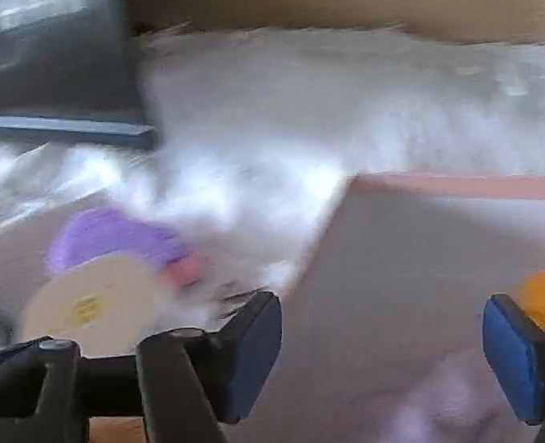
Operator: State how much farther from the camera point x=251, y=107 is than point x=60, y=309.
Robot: 16.4 cm
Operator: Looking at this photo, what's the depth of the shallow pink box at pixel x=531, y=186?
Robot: 29.3 cm
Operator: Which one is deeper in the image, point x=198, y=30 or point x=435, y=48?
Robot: point x=198, y=30
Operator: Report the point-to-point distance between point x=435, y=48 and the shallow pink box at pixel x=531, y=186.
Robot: 14.0 cm
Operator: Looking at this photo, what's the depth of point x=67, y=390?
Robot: 8.1 cm
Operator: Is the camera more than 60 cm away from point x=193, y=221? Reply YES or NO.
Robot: NO
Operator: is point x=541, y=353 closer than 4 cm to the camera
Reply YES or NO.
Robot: NO
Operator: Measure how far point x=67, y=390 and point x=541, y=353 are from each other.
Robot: 7.6 cm
